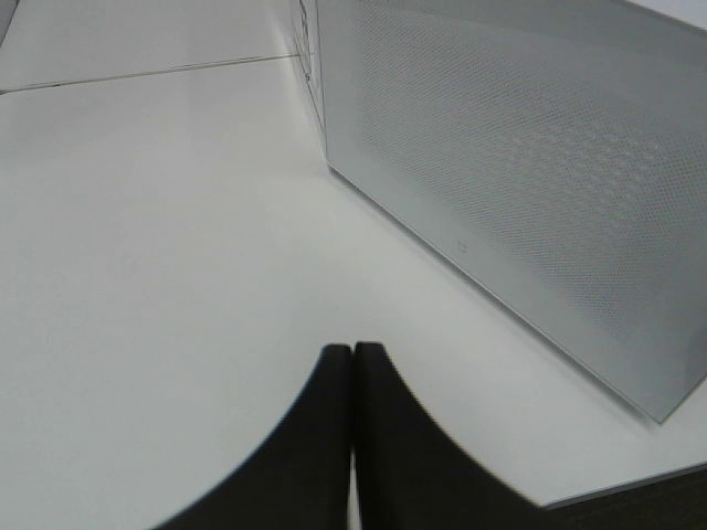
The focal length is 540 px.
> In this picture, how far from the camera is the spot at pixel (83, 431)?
about 14.7 in
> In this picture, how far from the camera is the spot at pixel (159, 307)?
about 17.5 in
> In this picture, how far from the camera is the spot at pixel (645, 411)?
about 13.7 in
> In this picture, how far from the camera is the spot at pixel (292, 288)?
about 17.8 in
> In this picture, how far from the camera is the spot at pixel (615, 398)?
about 14.8 in
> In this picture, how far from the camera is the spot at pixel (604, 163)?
about 10.8 in
